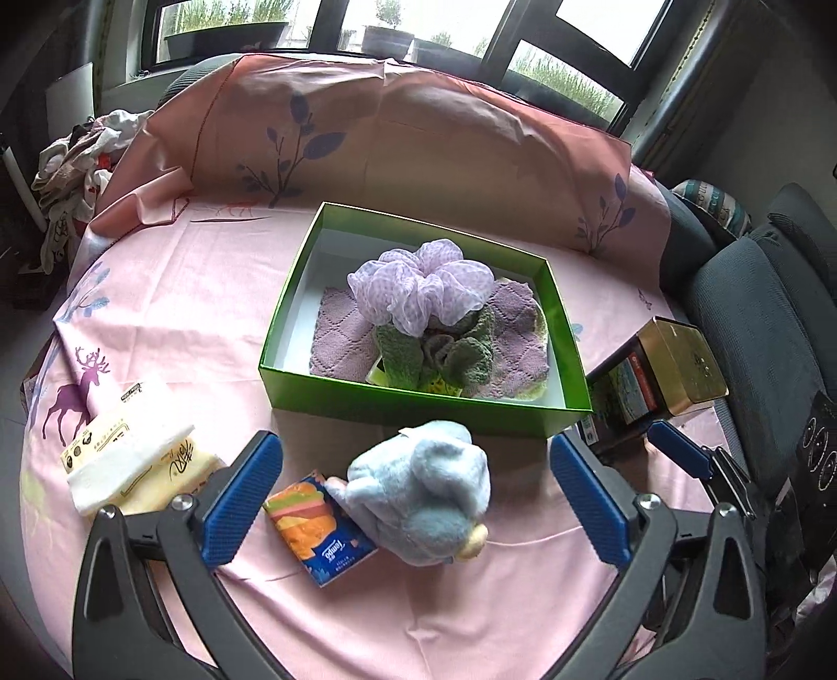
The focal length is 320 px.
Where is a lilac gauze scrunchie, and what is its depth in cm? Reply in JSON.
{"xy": [402, 286], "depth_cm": 21.8}
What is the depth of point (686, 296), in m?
0.684
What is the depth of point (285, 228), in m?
0.367
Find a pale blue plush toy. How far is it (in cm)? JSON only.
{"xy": [417, 492], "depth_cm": 17.4}
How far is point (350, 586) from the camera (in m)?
0.184
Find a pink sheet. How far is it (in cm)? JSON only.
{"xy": [178, 301], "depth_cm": 26.3}
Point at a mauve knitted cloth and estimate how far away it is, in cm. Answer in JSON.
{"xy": [344, 352], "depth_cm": 28.2}
